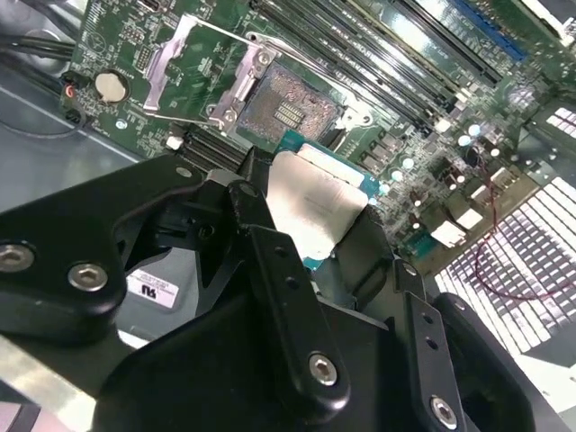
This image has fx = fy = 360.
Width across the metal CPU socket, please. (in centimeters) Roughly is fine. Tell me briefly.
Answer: Somewhere near 6 cm.
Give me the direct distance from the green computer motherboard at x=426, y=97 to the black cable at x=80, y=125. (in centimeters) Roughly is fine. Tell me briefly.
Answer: Somewhere around 25 cm.
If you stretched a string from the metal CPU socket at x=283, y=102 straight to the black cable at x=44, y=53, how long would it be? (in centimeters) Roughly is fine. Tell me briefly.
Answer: Best guess: 17 cm.
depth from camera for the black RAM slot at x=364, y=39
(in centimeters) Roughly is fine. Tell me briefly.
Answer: That's 22 cm.
